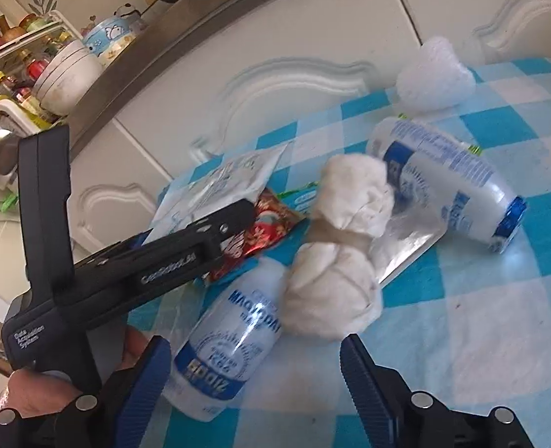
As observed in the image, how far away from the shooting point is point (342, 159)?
0.154m

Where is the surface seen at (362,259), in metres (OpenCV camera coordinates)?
(0.040, 0.016, 0.137)

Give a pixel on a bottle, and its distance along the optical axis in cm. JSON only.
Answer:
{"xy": [227, 340], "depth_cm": 14.4}

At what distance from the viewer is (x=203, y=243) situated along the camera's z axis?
0.456 feet

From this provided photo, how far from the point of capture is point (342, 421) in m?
0.118

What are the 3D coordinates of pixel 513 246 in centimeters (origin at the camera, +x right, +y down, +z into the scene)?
(13.1, 0.7, 12.9)

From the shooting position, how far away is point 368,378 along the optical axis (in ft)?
0.249

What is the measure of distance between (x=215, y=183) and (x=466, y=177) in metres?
0.187

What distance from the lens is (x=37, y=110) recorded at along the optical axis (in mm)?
458

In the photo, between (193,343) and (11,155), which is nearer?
(193,343)

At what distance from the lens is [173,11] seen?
259 mm

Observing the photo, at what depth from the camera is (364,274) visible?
134 millimetres

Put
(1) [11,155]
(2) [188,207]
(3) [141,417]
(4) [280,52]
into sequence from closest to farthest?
1. (3) [141,417]
2. (2) [188,207]
3. (4) [280,52]
4. (1) [11,155]

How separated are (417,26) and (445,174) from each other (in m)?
0.245

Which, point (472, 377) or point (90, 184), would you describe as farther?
point (90, 184)

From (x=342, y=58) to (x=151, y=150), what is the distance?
0.308 m

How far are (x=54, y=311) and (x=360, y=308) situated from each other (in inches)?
5.42

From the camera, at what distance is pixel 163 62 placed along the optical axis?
1.062 feet
